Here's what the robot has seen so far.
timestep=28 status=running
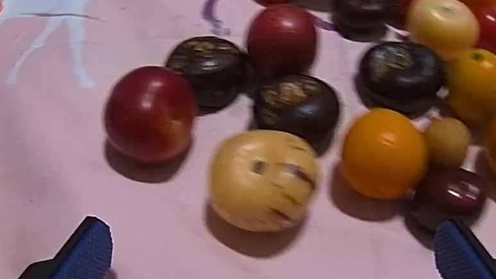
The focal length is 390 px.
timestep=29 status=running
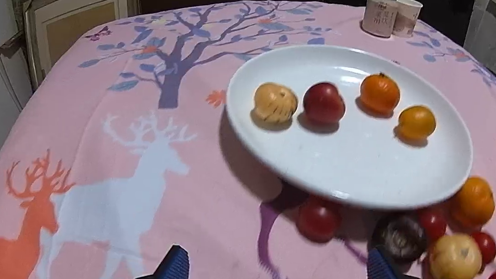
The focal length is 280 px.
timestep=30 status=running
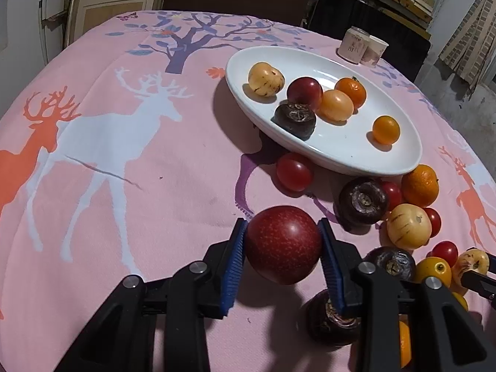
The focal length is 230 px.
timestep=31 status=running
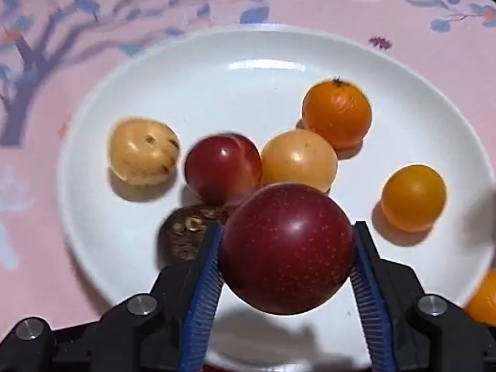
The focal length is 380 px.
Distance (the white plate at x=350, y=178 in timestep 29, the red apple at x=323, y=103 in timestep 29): 7.1cm.
